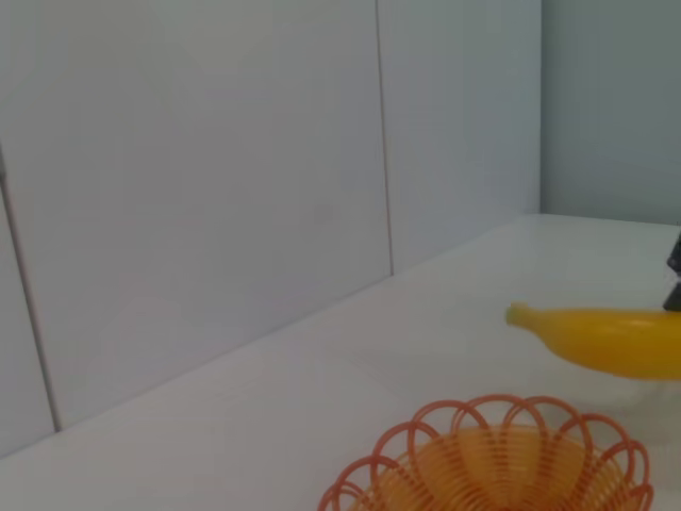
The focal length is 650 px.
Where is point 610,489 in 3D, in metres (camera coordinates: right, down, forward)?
(0.133, 0.111, 0.315)

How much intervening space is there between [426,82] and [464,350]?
0.310m

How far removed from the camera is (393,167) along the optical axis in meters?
0.677

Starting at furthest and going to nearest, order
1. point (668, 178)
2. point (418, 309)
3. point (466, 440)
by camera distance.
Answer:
1. point (668, 178)
2. point (418, 309)
3. point (466, 440)

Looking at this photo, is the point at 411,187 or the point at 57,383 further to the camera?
the point at 411,187

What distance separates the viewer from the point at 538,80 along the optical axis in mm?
882

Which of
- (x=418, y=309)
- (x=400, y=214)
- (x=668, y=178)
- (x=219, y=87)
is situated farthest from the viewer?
(x=668, y=178)

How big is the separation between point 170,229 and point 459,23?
422 mm

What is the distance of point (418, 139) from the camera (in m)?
0.702

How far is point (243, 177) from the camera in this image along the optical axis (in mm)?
530

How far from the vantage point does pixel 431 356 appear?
0.525m

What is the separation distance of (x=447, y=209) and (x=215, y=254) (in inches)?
13.46

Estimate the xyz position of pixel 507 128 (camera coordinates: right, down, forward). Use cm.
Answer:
(22.3, -16.8, 83.9)

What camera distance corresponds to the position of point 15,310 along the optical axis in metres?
0.415

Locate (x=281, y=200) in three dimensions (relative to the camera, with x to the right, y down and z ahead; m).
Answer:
(-0.046, -0.051, 0.567)

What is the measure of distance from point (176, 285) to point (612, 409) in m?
0.322

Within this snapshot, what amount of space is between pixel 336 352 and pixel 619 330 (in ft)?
0.836

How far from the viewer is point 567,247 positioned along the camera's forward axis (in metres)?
0.779

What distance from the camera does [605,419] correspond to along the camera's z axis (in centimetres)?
34.0

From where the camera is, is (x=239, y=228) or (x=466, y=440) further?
(x=239, y=228)

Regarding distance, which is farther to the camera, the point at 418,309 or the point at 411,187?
the point at 411,187

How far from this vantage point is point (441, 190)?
0.752m

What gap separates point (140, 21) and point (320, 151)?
0.201 m
